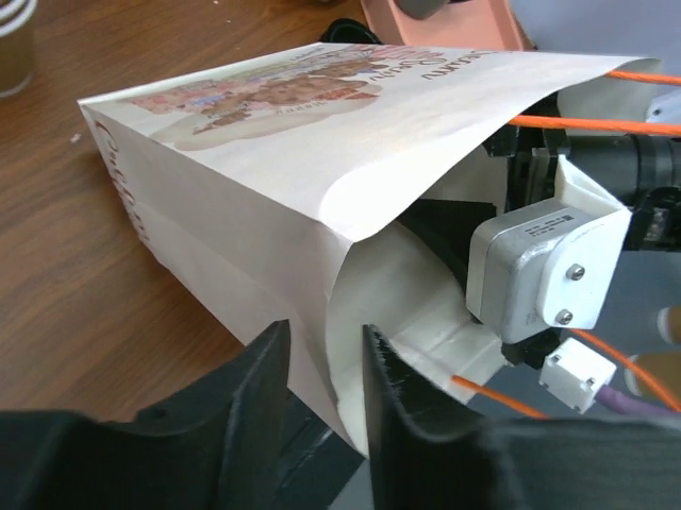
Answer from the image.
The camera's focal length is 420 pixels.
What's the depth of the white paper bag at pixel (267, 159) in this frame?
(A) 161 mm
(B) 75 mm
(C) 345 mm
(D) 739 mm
A

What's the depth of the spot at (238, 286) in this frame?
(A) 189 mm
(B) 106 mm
A

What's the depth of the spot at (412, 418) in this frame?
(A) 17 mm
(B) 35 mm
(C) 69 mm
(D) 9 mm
C

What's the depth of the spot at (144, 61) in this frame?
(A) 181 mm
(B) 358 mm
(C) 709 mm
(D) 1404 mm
B

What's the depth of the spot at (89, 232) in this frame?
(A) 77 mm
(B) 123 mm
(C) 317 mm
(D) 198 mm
C

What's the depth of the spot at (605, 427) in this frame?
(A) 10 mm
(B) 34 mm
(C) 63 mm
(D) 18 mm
B

